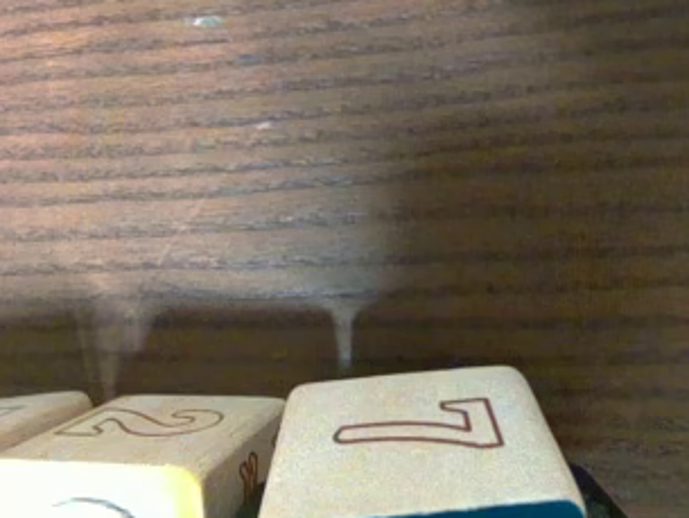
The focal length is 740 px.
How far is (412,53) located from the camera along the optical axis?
102 mm

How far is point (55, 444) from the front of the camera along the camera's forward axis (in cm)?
9.2

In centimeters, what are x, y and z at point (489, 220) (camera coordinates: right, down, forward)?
(2.0, -0.5, 10.1)

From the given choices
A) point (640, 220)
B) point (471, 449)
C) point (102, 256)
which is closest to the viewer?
point (471, 449)

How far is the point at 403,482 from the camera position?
0.070 metres

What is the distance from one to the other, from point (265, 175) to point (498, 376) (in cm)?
4.5

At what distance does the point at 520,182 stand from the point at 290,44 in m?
0.038

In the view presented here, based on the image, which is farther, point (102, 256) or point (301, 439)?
point (102, 256)

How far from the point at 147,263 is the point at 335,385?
0.039m

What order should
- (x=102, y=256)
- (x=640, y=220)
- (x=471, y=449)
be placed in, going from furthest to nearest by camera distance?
(x=102, y=256) > (x=640, y=220) > (x=471, y=449)

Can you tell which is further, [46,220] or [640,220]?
[46,220]

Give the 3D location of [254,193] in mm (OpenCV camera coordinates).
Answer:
(-13, -10, 110)

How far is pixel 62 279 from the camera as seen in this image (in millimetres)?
119

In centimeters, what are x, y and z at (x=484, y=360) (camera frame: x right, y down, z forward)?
(2.0, 1.5, 10.3)

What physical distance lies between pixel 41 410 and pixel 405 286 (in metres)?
0.056

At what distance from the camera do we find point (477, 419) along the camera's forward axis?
80 millimetres

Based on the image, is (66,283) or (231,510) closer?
(231,510)

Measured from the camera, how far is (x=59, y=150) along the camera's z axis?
0.118 metres

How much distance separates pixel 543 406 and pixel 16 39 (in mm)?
97

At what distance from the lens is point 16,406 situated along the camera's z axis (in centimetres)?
11.5

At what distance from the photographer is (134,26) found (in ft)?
0.371

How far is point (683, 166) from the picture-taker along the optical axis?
0.094m
